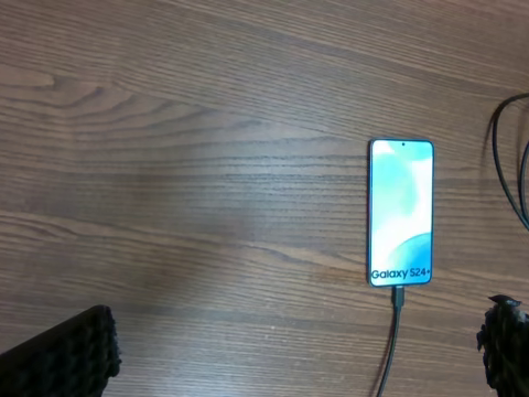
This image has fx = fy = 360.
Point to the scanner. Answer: No scanner in view, so I can't say.
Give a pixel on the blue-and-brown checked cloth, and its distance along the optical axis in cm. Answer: I don't see any blue-and-brown checked cloth in this image.
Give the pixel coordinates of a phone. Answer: <400, 212>
